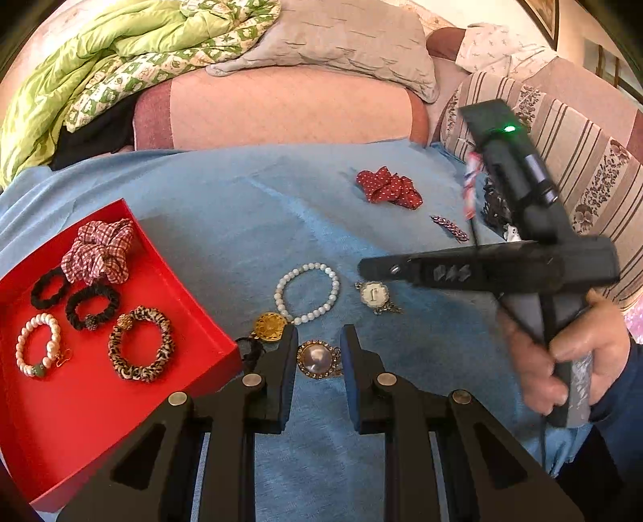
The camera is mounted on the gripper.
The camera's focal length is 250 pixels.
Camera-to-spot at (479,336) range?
19.5 centimeters.
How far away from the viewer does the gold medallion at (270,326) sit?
Its depth is about 17.6 centimeters.
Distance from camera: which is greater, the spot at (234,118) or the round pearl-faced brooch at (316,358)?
The spot at (234,118), I'd say.
